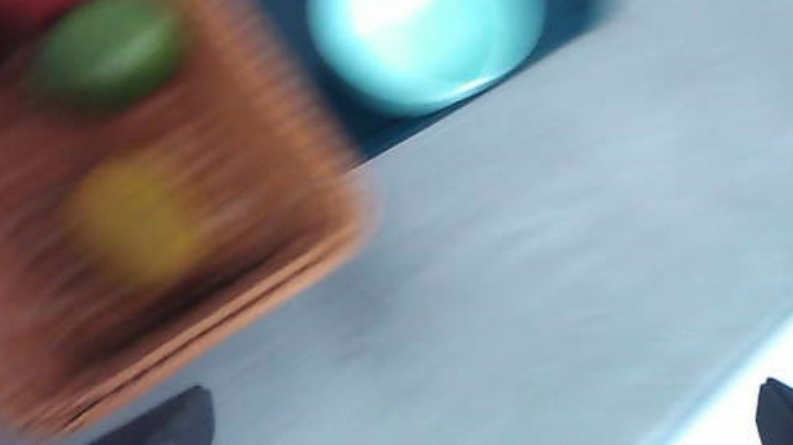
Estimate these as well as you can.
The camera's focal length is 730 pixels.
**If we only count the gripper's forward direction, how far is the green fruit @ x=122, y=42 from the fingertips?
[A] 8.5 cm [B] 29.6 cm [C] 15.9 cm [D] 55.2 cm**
B

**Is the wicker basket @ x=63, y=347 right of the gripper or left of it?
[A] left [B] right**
A

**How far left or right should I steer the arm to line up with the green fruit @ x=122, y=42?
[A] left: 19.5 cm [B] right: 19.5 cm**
A

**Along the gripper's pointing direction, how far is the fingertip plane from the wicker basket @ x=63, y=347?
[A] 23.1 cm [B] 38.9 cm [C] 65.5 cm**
A

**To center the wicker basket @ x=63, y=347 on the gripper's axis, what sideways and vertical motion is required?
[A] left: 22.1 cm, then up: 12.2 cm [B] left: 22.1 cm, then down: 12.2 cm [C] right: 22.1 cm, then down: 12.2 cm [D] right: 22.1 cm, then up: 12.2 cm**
B

